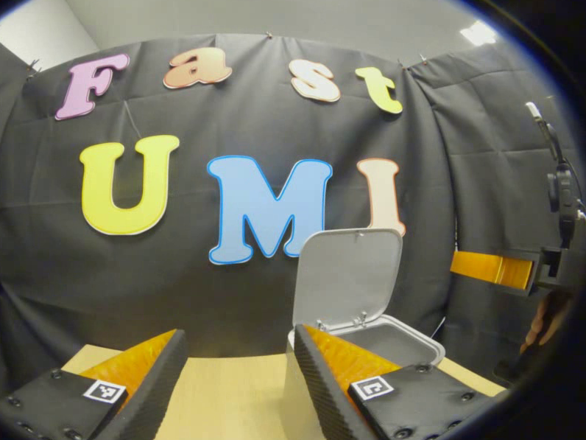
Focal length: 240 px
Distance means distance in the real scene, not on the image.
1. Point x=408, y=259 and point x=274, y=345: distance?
59.6 cm
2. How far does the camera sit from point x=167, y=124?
59.0 cm
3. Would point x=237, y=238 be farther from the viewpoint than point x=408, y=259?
No
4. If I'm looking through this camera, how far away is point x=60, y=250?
45.4 cm
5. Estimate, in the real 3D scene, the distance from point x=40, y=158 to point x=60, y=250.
38.9 cm
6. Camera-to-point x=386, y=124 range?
84.5 cm
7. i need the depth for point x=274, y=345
68.7 cm
